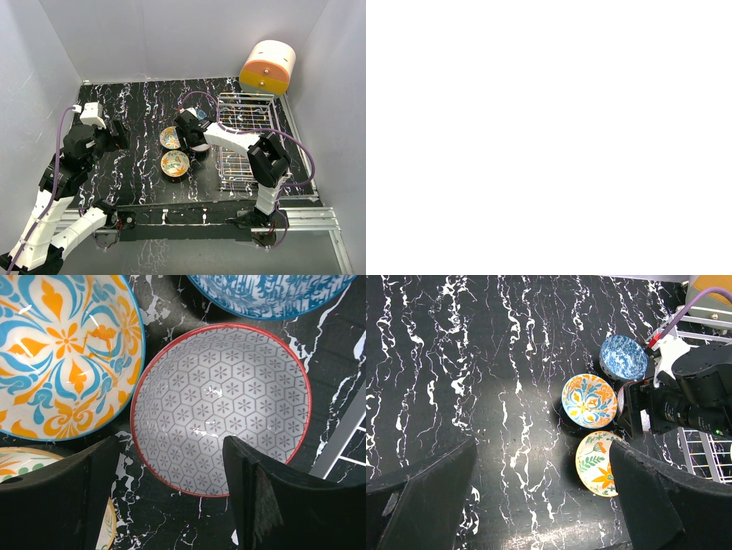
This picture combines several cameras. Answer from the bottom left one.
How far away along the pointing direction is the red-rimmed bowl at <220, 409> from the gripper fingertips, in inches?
The red-rimmed bowl at <220, 409> is 1.6 inches ahead.

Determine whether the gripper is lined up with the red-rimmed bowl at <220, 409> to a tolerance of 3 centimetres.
No.

